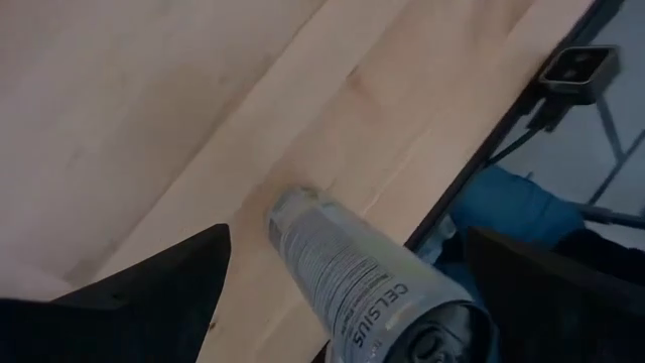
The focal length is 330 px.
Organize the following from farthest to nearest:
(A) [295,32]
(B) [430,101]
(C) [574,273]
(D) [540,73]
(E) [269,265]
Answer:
(D) [540,73] > (B) [430,101] > (E) [269,265] > (A) [295,32] > (C) [574,273]

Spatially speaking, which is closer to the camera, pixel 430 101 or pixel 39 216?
pixel 39 216

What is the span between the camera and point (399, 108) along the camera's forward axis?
0.267 meters

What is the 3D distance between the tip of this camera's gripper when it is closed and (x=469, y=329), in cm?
5.8

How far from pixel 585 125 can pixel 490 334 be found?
2.081 meters

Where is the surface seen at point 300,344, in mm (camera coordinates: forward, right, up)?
(294, -22, -145)

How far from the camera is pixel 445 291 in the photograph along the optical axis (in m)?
0.111

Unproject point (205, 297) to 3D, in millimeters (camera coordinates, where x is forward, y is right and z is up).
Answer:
(85, -31, -30)

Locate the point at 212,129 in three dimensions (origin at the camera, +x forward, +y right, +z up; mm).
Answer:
(210, -73, 36)

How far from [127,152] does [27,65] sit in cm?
6.1

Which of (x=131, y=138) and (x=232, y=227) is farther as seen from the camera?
(x=232, y=227)

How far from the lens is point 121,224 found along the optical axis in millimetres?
203

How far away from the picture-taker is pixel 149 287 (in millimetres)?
62

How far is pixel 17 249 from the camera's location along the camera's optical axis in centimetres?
18.4

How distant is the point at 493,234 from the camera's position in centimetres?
9.7

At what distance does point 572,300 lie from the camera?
69mm

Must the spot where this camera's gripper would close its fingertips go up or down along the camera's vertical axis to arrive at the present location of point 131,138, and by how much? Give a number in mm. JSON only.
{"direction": "up", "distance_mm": 46}

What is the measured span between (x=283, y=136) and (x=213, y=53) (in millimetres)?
69

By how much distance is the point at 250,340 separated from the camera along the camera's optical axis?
0.886 feet

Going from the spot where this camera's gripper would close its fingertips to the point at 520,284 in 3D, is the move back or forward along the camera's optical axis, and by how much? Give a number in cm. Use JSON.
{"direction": "back", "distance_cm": 2.6}

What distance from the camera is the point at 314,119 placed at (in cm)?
23.8

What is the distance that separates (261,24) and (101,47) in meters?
0.090

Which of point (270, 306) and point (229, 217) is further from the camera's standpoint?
point (270, 306)

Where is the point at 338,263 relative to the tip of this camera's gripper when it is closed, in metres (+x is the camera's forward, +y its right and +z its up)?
(0.030, -0.004, -0.015)

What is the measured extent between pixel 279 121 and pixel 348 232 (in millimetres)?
107

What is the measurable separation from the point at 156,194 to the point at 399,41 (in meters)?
0.206

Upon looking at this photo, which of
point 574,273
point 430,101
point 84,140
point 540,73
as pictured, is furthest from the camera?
point 540,73
